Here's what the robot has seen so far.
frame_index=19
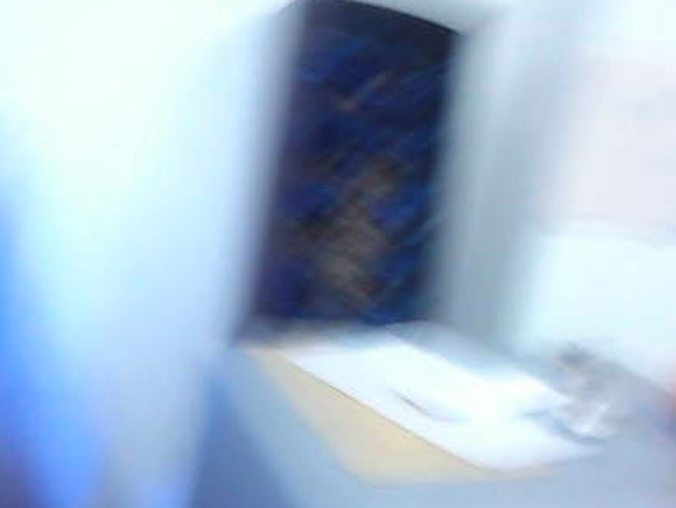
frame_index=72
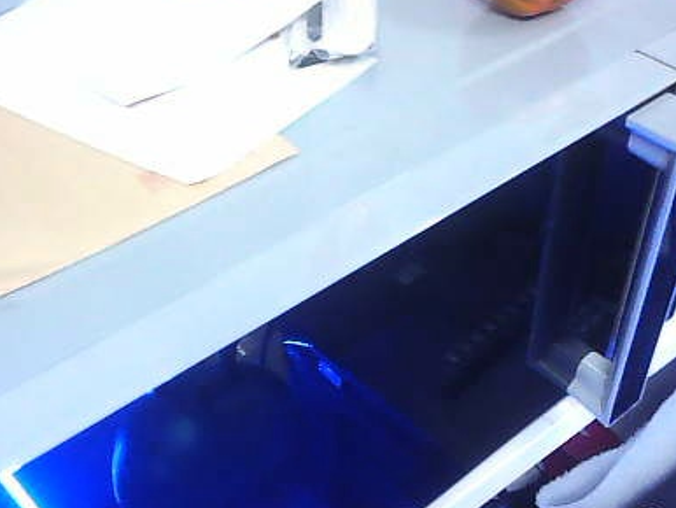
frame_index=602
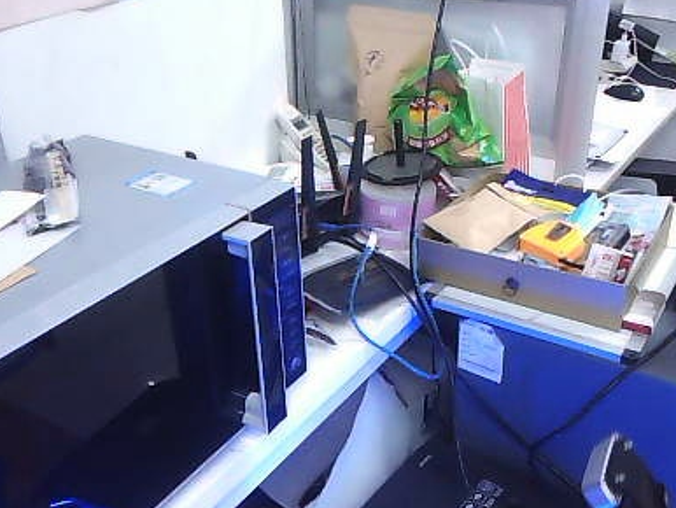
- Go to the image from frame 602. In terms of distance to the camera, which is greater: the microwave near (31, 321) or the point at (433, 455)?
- the point at (433, 455)
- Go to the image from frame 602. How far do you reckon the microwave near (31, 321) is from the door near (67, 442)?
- around 11.5 cm
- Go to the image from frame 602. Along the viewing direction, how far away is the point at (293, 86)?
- around 157.6 cm
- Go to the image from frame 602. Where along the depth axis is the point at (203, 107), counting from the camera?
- around 131.3 cm
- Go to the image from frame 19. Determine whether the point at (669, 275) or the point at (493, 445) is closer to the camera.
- the point at (493, 445)
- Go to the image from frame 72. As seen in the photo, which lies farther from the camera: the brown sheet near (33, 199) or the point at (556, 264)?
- the point at (556, 264)
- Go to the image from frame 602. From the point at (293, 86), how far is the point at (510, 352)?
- around 75.9 cm
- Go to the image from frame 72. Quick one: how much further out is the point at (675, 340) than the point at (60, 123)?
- around 22.5 cm
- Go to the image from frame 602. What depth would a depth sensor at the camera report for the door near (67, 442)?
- around 65.3 cm
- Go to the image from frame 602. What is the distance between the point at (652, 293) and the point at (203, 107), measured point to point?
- around 75.0 cm
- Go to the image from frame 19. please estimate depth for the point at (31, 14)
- around 85.3 cm
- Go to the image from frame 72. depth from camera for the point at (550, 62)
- around 41.1 cm
